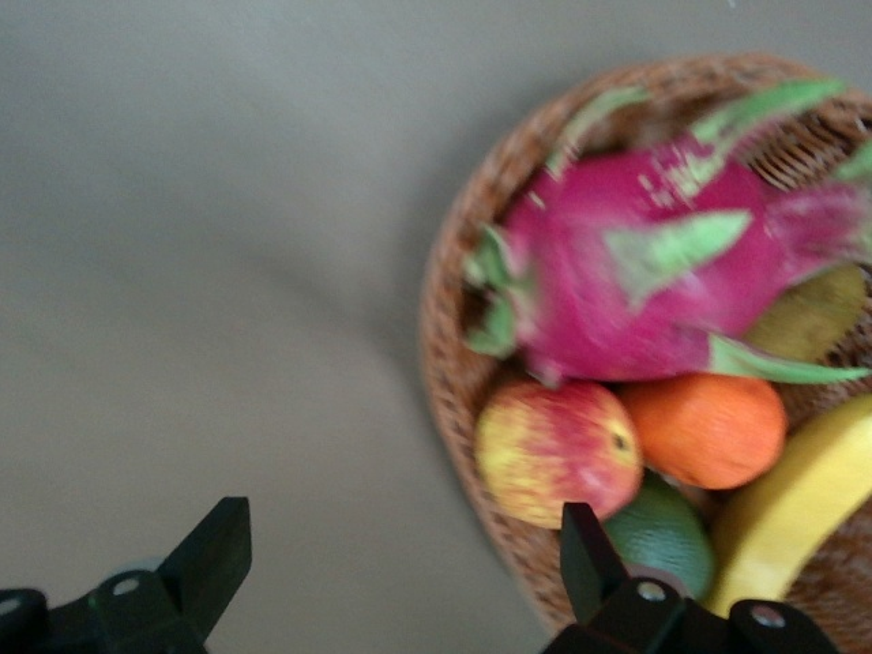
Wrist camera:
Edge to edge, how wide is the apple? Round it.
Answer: 0.08m
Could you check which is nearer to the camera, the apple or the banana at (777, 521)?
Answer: the apple
